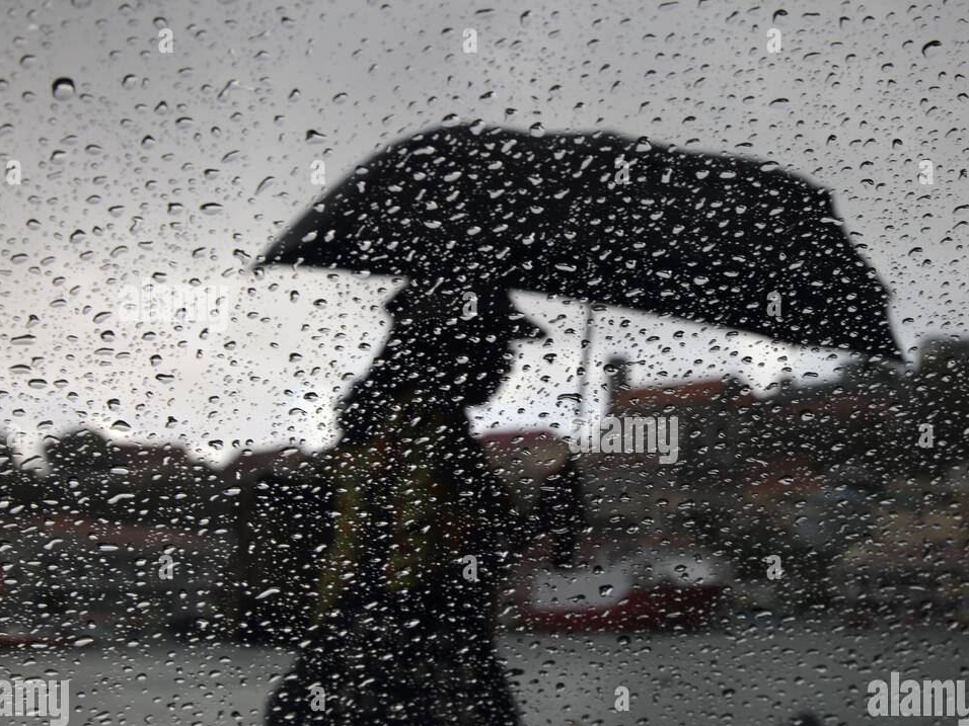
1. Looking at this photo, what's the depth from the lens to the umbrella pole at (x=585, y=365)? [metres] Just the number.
1.51
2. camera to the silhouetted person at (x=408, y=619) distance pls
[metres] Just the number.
1.47
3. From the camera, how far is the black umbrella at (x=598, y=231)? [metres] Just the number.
1.52
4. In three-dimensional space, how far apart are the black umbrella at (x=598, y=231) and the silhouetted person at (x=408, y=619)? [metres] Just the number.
0.69
